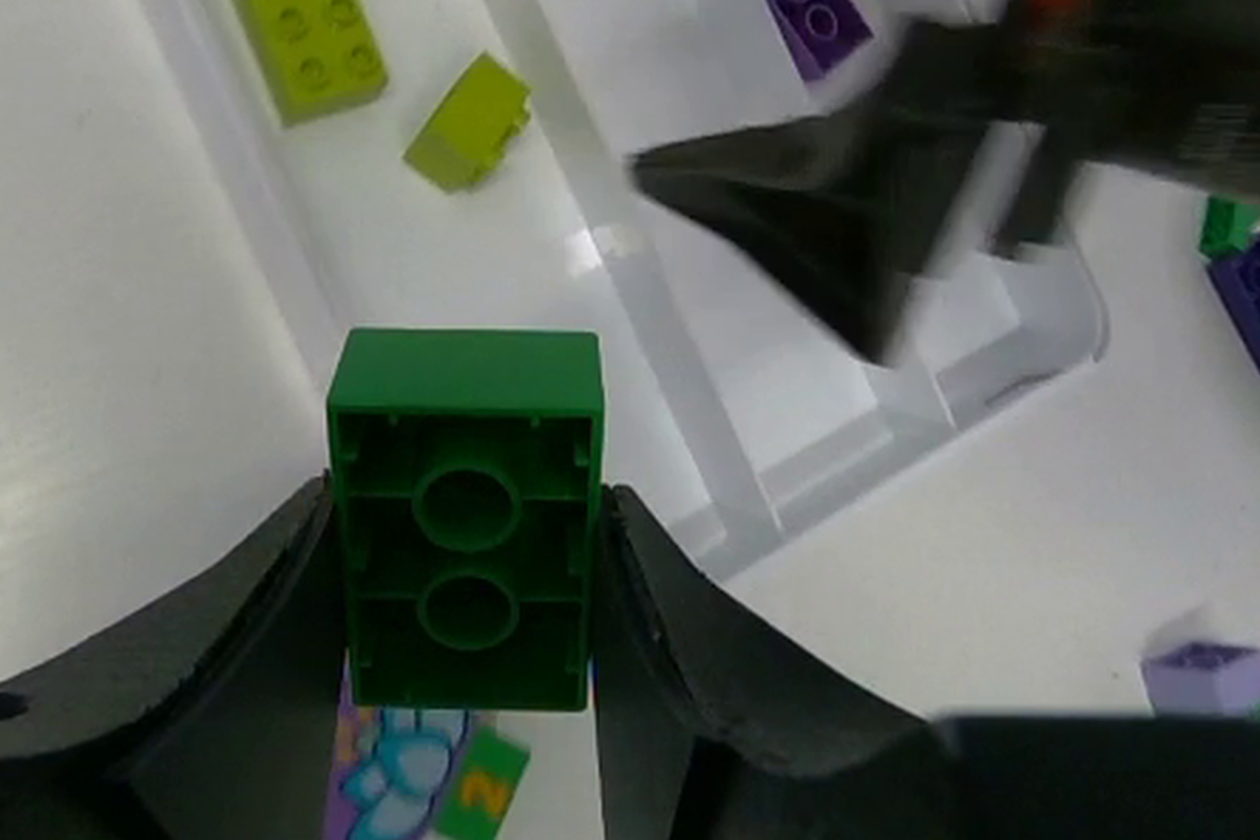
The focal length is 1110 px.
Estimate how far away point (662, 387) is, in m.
0.38
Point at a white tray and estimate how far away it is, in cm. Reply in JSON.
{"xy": [217, 80], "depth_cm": 30.7}
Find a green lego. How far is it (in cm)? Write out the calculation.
Pixel: (463, 512)
Edges: (465, 330), (465, 708)
Size in the image = 708 - 330 = 378 px
Real size ≈ 5.1 cm
Distance from the camera = focal length × real size / size in the image = 1110 × 5.1 / 378 = 15.0 cm
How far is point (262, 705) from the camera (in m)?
0.09
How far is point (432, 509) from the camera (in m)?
0.14
